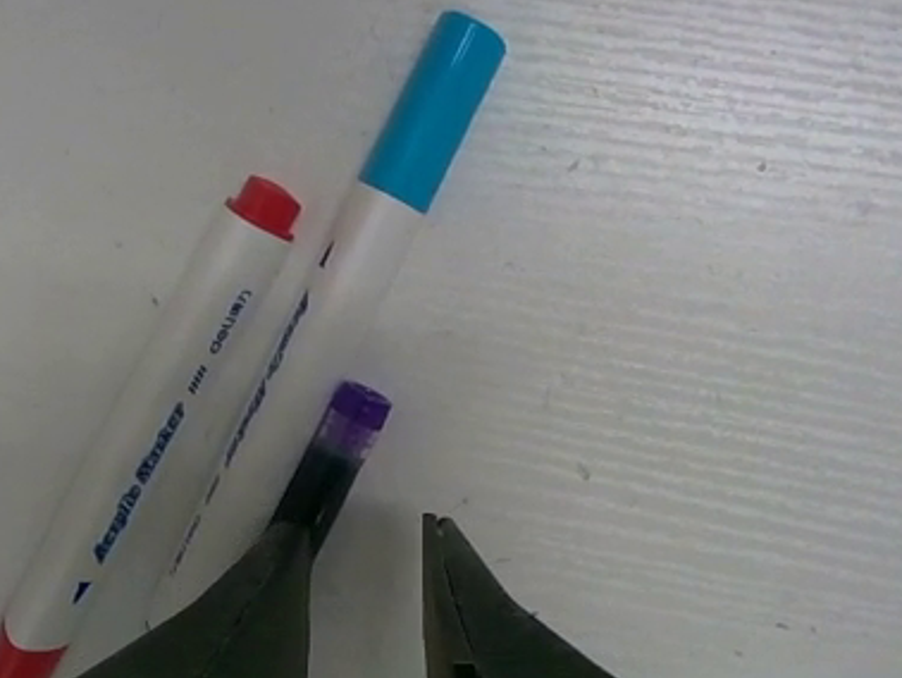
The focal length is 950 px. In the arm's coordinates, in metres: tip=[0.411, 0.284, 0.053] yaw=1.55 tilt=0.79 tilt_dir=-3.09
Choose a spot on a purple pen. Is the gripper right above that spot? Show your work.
Purple pen: at (354, 421)
Where the gripper would land: (377, 517)
Offset right in the picture ~ -0.003 m
Offset up in the picture ~ 0.018 m
Picture right, in the arm's axes = (cos(yaw), sin(yaw)) = (cos(1.55), sin(1.55)) = (0.021, 1.000)
Picture up, in the arm's axes = (-sin(yaw), cos(yaw)) = (-1.000, 0.021)
Move = offset right * picture right + offset up * picture up = -0.003 * (0.021, 1.000) + 0.018 * (-1.000, 0.021) = (-0.018, -0.003) m
New position = tip + move = (0.411, 0.284) + (-0.018, -0.003) = (0.393, 0.281) m
Distance to move = sqrt((-0.018)**2 + (-0.003)**2) = 0.018 m
Lined up (within 0.02 m)? 0.018 < 0.02, so yes
